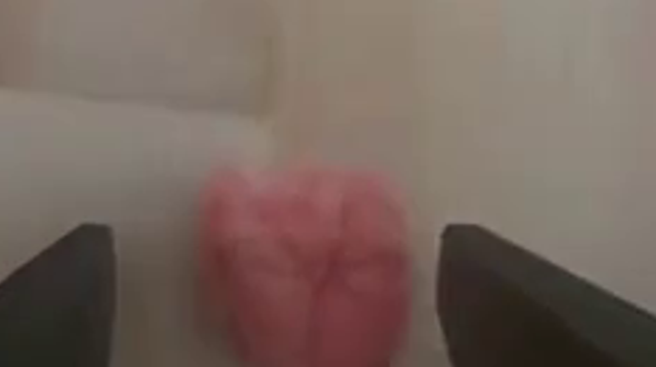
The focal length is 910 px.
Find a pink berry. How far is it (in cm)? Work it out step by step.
Pixel: (306, 278)
Edge pixels: (203, 287), (410, 287)
Apparent size = 410 - 203 = 207 px
True size: about 2.6 cm
Depth = focal length * true size / apparent size = 910 * 2.6 / 207 = 11.4 cm
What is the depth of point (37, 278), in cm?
8.8
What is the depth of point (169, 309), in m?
0.111
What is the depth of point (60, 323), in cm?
7.9
